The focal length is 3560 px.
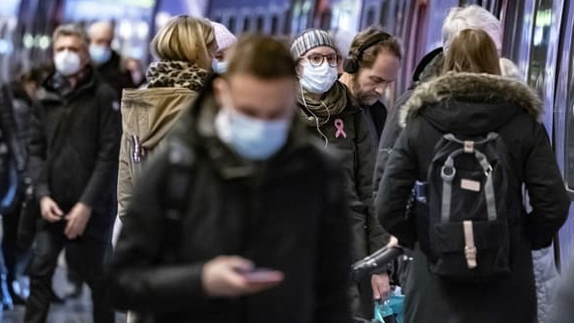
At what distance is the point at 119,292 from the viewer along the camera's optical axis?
7.45 meters

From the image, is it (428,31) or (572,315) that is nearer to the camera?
(572,315)

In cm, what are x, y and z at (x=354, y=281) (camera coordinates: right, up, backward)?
(24, -42, -1241)

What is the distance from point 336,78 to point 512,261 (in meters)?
2.60

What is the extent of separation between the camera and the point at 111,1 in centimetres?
4627

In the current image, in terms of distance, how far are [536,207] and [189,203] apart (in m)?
3.58

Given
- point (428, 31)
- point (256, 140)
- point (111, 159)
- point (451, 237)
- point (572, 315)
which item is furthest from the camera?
point (428, 31)

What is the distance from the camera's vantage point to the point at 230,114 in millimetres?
7308

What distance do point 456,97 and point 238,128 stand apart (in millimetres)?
3801

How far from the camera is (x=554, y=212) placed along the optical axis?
35.5 feet

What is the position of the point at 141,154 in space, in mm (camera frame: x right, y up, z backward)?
(-498, 25, -12161)

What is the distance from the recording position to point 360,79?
1439 centimetres

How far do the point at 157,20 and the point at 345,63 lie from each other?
28.0 metres

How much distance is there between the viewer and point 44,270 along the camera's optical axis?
17178mm

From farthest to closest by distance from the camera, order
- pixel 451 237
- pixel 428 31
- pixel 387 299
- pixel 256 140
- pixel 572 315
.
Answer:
1. pixel 428 31
2. pixel 387 299
3. pixel 451 237
4. pixel 256 140
5. pixel 572 315

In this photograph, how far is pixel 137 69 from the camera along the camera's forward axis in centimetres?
3676

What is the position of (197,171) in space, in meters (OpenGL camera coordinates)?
(-0.19, -0.02, -7.43)

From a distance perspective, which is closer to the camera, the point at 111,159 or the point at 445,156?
the point at 445,156

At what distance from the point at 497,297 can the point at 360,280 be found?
1812 mm

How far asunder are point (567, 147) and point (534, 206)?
13.3ft

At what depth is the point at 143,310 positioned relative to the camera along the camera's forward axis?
745 centimetres

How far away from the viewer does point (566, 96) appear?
15.0 m
